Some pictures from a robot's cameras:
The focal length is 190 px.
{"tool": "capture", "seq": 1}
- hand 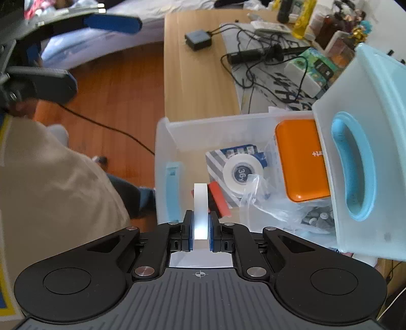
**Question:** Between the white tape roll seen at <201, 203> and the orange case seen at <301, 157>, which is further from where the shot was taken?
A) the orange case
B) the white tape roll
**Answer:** A) the orange case

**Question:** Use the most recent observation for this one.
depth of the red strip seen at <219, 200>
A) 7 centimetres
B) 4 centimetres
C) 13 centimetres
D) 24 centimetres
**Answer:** D) 24 centimetres

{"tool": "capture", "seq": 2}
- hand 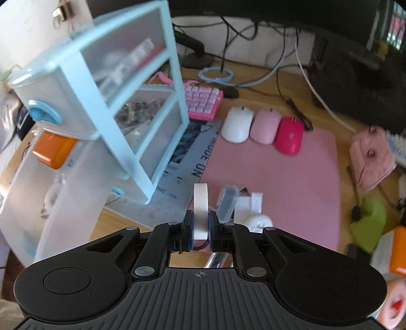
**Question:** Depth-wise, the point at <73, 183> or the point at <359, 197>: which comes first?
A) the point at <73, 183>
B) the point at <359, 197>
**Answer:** A) the point at <73, 183>

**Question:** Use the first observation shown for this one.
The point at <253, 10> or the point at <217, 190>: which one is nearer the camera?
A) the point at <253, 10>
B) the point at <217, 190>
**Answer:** B) the point at <217, 190>

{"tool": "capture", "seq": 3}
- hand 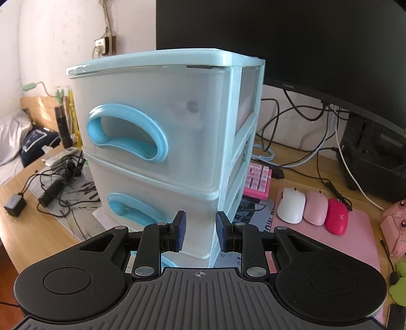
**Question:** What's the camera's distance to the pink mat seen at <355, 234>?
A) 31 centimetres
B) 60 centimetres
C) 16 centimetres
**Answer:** A) 31 centimetres

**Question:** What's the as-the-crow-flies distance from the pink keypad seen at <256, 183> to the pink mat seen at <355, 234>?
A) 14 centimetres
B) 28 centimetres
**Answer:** B) 28 centimetres

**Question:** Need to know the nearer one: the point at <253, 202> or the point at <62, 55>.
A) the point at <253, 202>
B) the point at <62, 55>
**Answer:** A) the point at <253, 202>

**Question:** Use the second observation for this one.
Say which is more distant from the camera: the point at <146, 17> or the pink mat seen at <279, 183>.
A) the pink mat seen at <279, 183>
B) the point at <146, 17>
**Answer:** A) the pink mat seen at <279, 183>

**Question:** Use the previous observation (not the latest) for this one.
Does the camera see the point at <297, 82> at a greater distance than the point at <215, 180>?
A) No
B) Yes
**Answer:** B) Yes

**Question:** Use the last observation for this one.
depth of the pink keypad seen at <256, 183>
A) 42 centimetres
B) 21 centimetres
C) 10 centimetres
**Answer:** A) 42 centimetres

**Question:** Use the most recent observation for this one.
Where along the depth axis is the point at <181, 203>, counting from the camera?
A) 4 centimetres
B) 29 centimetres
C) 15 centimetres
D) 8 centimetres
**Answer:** C) 15 centimetres

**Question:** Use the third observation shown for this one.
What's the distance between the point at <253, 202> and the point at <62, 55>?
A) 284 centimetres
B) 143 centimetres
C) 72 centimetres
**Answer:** B) 143 centimetres

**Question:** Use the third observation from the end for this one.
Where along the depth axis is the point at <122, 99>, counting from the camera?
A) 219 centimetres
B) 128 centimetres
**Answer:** B) 128 centimetres

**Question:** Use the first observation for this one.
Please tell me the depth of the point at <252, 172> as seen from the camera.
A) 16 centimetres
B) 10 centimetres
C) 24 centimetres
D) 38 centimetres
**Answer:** C) 24 centimetres

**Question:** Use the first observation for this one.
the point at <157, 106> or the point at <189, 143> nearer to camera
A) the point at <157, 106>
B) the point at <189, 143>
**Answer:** B) the point at <189, 143>

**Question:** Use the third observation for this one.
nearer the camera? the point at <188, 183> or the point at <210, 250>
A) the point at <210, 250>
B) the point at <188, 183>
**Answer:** B) the point at <188, 183>

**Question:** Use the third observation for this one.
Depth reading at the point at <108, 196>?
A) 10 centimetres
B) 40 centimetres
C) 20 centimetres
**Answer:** C) 20 centimetres

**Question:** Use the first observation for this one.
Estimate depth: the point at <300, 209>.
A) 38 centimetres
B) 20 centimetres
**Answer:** B) 20 centimetres

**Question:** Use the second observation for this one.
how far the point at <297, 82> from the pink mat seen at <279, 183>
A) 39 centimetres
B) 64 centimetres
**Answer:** A) 39 centimetres

